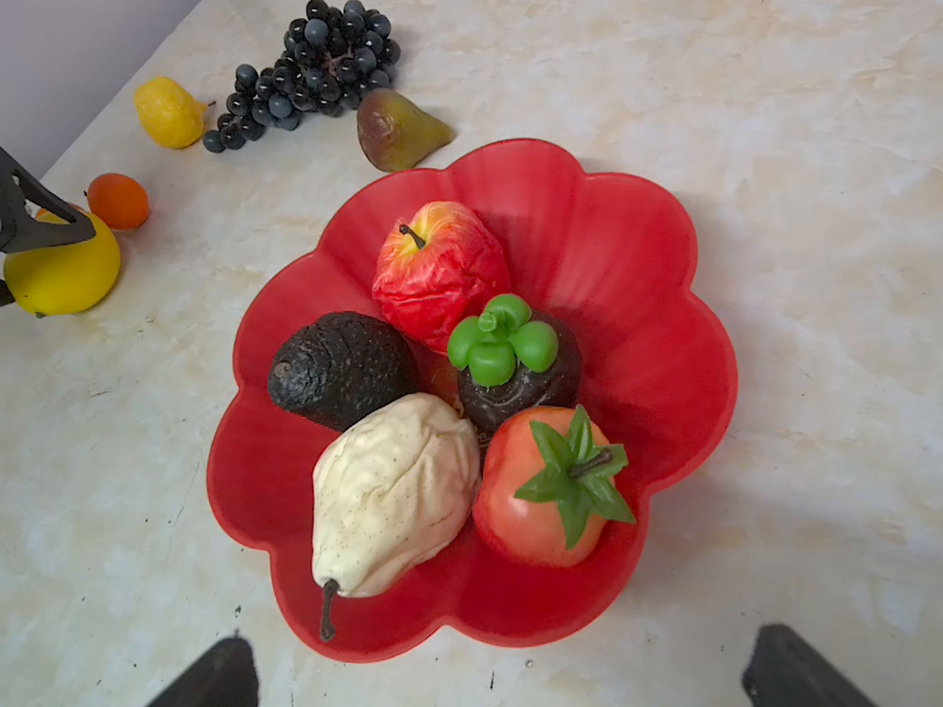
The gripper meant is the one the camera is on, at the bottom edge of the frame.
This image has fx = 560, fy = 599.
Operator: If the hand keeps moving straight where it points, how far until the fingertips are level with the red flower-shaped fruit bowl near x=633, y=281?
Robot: 20.4 cm
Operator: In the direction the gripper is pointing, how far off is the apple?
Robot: 19.4 cm
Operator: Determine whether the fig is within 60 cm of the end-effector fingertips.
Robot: Yes
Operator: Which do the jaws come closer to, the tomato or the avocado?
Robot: The tomato
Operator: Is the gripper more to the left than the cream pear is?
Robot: No
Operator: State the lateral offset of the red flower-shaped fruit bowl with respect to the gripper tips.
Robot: Right by 6.3 cm
